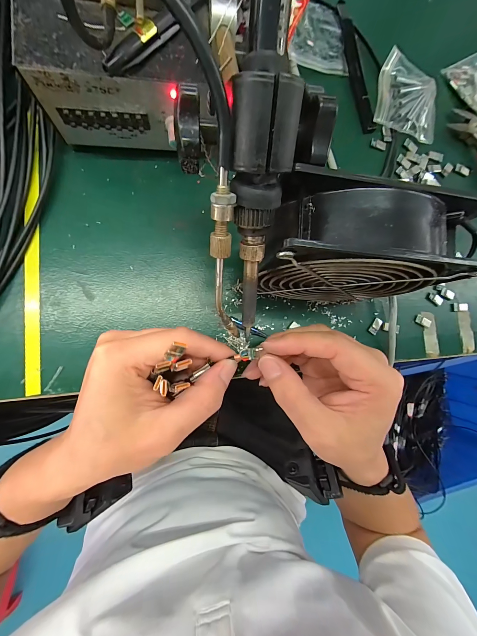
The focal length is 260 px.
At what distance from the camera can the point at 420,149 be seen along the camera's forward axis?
0.272 meters

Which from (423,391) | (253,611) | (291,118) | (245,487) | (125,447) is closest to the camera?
(291,118)

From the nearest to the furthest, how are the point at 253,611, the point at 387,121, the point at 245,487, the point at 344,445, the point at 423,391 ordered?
the point at 344,445 < the point at 253,611 < the point at 387,121 < the point at 245,487 < the point at 423,391

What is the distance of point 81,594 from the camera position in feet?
0.674

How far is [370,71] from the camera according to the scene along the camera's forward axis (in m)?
0.259

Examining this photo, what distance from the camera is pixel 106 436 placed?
0.471 feet

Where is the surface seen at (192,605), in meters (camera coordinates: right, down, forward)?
(-0.035, 0.222, 0.201)

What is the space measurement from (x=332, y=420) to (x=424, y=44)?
0.404 m

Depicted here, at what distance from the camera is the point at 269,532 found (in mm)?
309

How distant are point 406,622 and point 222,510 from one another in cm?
18.9

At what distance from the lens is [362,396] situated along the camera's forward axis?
16.2cm

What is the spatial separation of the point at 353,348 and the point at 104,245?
20.8cm

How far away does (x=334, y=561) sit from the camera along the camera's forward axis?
1.395 ft

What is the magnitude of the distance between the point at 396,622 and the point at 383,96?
0.470m

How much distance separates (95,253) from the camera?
0.215m

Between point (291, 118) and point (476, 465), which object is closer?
point (291, 118)

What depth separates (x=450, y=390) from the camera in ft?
3.985

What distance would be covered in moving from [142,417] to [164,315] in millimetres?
93

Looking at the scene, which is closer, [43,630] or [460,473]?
[43,630]

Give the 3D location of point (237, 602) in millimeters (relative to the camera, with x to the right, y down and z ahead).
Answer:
(-1, 223, 204)

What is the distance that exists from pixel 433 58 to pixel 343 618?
54.4cm

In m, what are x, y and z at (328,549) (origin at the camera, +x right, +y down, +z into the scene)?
(0.152, 0.390, 0.437)

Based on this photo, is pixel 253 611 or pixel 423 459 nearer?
pixel 253 611
